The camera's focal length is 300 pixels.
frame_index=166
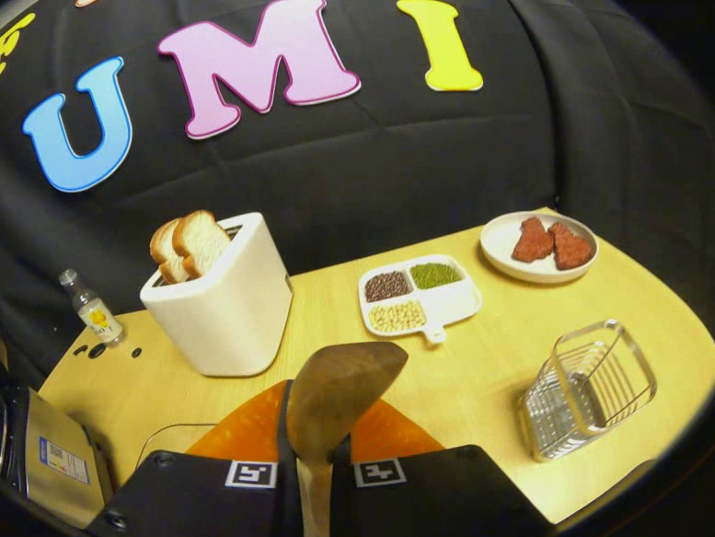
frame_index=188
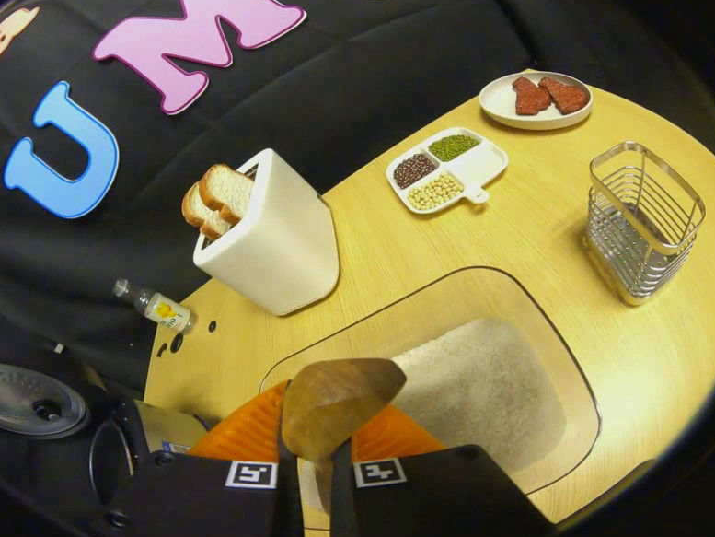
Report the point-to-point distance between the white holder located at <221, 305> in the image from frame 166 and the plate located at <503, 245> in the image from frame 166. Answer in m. 0.434 m
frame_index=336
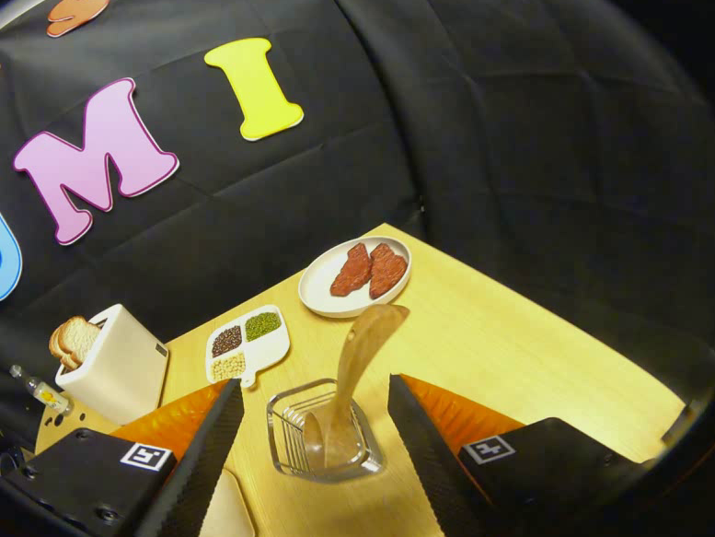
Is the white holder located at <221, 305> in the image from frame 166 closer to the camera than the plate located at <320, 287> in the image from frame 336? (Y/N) Y
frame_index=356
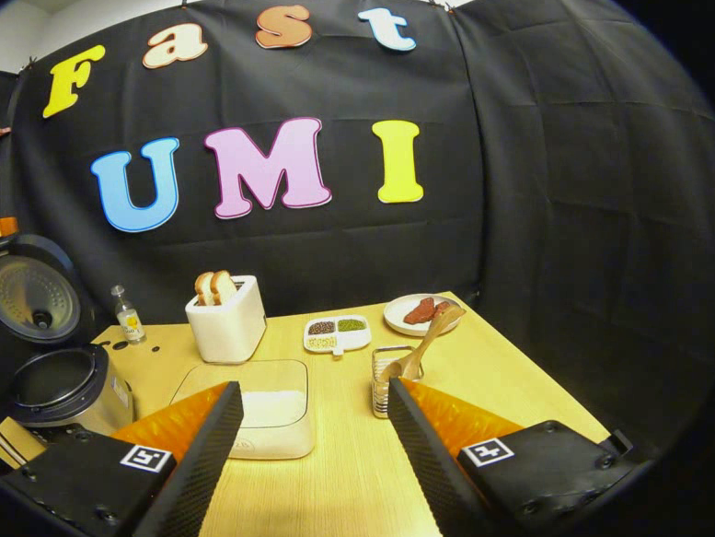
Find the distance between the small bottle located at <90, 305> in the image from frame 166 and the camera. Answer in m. 0.388 m
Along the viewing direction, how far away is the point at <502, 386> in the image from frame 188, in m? 0.194 m
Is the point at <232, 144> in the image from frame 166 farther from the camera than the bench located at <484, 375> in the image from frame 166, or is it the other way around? the point at <232, 144> in the image from frame 166
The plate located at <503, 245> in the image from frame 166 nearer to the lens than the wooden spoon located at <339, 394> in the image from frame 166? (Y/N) N
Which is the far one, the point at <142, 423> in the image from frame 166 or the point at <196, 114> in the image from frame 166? the point at <196, 114> in the image from frame 166
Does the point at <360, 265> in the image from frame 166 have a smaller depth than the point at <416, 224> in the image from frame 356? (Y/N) Y
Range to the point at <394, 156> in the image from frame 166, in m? 0.567 m
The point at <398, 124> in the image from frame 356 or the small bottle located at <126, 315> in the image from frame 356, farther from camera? the point at <398, 124> in the image from frame 356
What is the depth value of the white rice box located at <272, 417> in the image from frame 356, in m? 0.421 m
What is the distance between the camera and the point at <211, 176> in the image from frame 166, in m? 0.493 m
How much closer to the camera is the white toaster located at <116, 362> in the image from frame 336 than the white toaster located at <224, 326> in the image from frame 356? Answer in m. 0.233 m
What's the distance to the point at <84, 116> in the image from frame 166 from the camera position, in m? 0.331 m
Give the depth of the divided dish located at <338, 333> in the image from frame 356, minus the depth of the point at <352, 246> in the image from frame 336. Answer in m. 0.137 m
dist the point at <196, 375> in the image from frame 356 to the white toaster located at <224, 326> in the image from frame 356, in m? 0.147 m
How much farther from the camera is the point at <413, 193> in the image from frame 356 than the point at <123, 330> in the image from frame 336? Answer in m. 0.571 m
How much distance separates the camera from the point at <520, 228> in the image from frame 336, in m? 0.734 m
